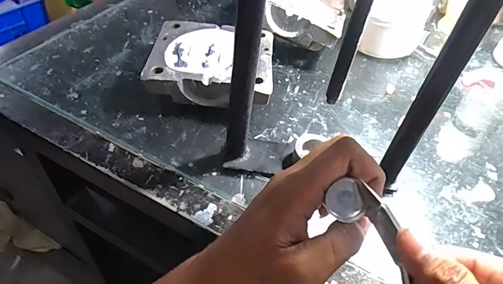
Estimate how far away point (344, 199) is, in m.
0.203
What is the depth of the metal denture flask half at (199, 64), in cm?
38.4
